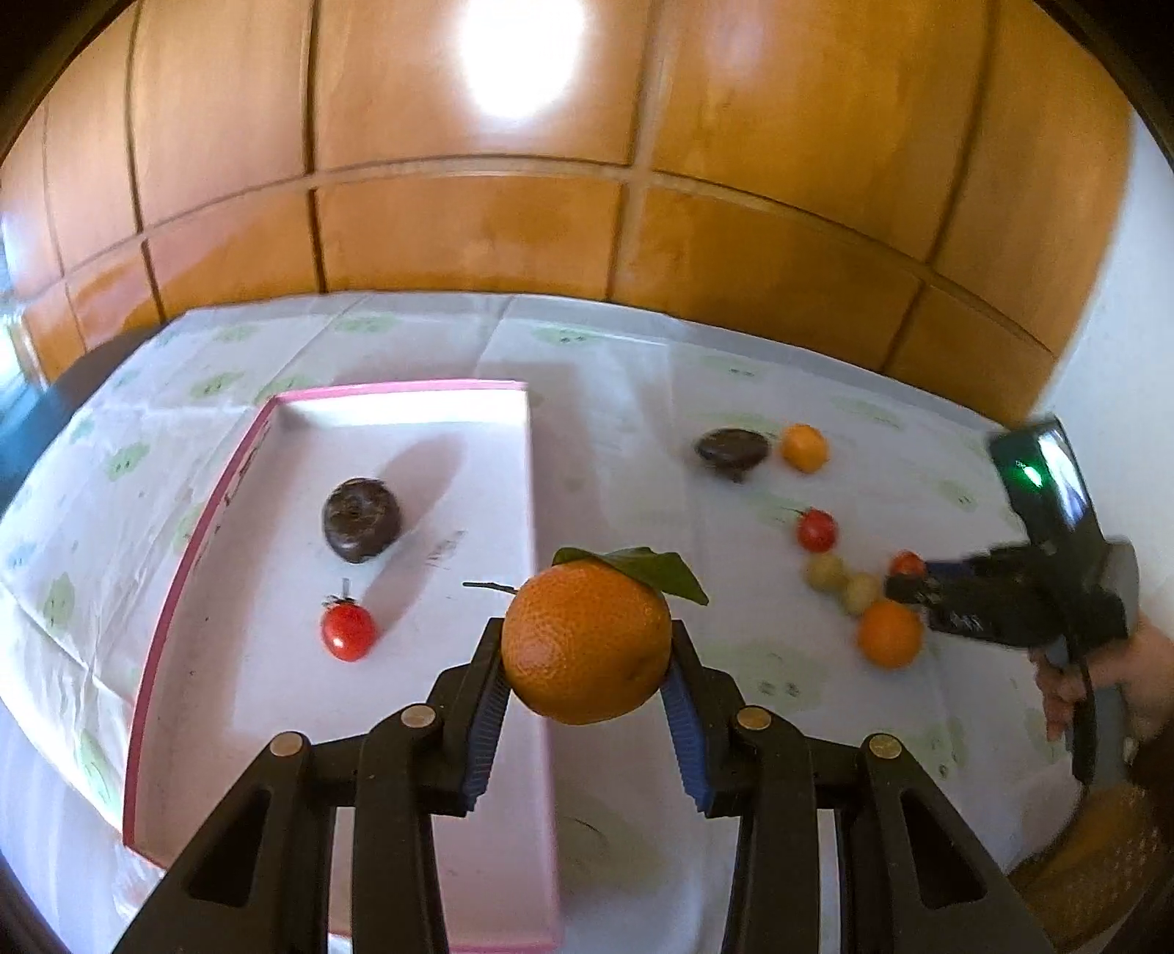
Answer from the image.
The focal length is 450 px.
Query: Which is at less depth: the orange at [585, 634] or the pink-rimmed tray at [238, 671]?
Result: orange
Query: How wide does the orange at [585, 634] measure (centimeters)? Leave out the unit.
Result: 3.8
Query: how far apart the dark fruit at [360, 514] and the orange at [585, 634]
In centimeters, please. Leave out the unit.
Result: 16.1
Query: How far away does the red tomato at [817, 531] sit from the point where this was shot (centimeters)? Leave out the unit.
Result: 25.4
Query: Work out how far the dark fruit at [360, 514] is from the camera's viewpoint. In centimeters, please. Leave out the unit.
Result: 20.3
